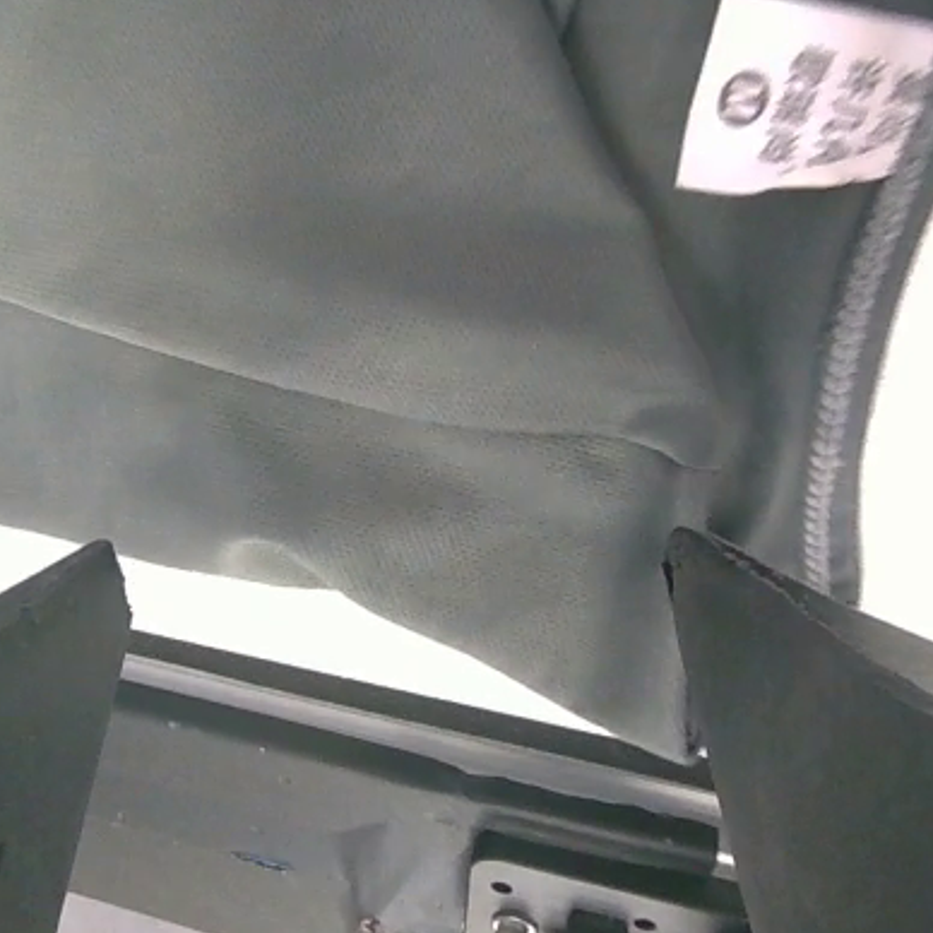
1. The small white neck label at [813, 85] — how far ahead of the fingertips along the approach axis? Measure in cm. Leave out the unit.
3.7
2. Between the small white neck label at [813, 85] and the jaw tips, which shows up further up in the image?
the small white neck label at [813, 85]
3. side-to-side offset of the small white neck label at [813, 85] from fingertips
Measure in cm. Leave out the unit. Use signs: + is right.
+5.7
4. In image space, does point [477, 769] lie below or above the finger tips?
below
